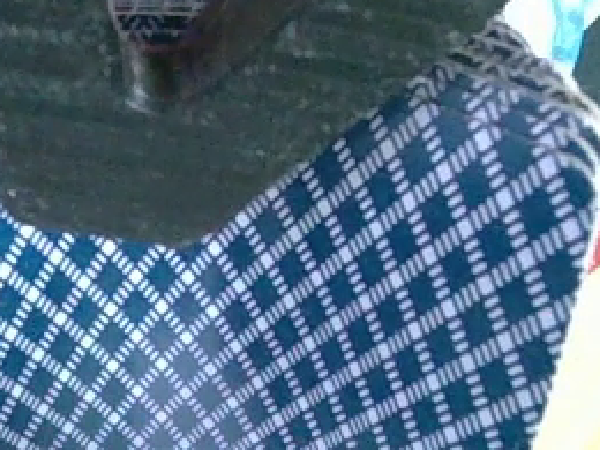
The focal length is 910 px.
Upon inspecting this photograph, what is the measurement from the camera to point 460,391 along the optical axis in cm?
6.7

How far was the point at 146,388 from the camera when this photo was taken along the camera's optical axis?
0.223 feet

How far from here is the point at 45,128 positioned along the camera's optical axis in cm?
5.2

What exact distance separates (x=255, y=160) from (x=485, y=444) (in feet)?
0.091

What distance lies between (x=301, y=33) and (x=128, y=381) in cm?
3.1

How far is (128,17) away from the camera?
6.0 cm

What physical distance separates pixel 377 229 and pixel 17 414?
0.030 metres

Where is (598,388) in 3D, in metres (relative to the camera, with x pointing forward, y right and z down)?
(0.209, 0.062, 0.034)

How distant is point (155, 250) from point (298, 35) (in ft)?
0.069

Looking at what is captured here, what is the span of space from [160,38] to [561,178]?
0.026 meters

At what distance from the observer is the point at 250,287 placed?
64 mm

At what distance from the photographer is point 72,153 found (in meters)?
0.054

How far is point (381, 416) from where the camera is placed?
0.069 meters

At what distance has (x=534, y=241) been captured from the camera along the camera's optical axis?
0.061 m

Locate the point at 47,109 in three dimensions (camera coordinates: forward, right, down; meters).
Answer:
(0.051, -0.015, -0.007)

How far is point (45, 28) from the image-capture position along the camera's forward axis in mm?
46

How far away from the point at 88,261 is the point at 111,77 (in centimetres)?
1.7

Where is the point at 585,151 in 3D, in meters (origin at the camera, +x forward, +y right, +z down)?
(0.058, 0.017, -0.005)
